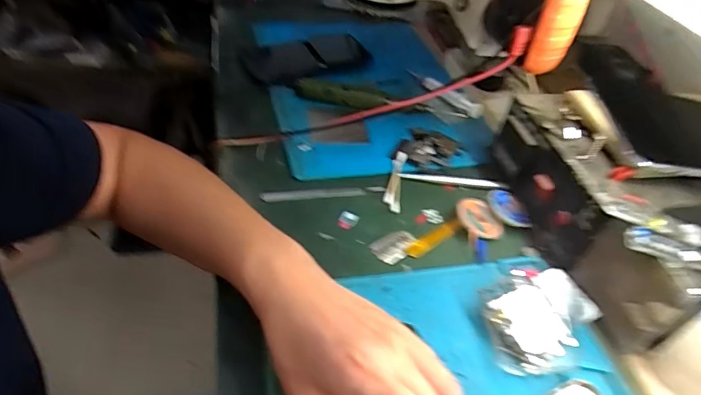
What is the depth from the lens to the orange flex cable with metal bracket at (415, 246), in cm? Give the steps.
Edges: (372, 253), (461, 227)
Real size across the line of sight ≈ 8.3 cm
Size in pixels = √((461 − 372)² + (253 − 227)²) = 93 px
Focal length ≈ 470 px
Distance = focal length × real size ÷ size in pixels = 470 × 8.3 ÷ 93 = 41.9 cm
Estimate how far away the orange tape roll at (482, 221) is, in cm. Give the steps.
Edges: (463, 198), (495, 239)
Real size across the line of sight ≈ 4.9 cm
Size in pixels = √((495 − 463)² + (239 − 198)²) = 52 px
Distance = focal length × real size ÷ size in pixels = 470 × 4.9 ÷ 52 = 44.3 cm
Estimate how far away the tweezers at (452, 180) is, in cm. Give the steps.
Edges: (398, 175), (507, 186)
Real size across the line of sight ≈ 11.3 cm
Size in pixels = √((507 − 398)² + (186 − 175)²) = 110 px
Distance = focal length × real size ÷ size in pixels = 470 × 11.3 ÷ 110 = 48.3 cm
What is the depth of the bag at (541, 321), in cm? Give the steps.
Edges: (482, 315), (601, 315)
Real size across the line of sight ≈ 9.0 cm
Size in pixels = 601 − 482 = 119 px
Distance = focal length × real size ÷ size in pixels = 470 × 9.0 ÷ 119 = 35.5 cm
